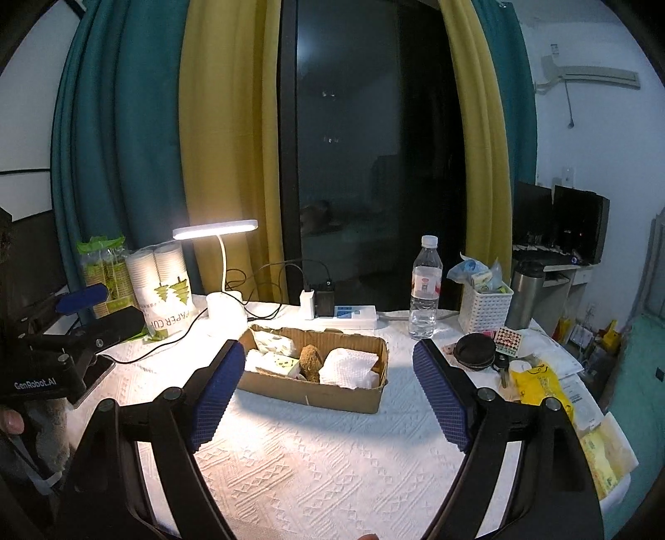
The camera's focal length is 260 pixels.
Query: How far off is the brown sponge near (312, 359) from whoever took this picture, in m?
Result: I'd estimate 0.403 metres.
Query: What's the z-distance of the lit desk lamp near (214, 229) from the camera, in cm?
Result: Roughly 39.7 centimetres.
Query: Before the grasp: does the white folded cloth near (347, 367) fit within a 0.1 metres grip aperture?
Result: Yes
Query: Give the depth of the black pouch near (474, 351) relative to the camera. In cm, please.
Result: About 41.0 centimetres from the camera.
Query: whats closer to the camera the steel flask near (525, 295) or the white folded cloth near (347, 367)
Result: the white folded cloth
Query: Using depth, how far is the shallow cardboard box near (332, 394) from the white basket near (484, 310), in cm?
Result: It's about 36.8 centimetres.
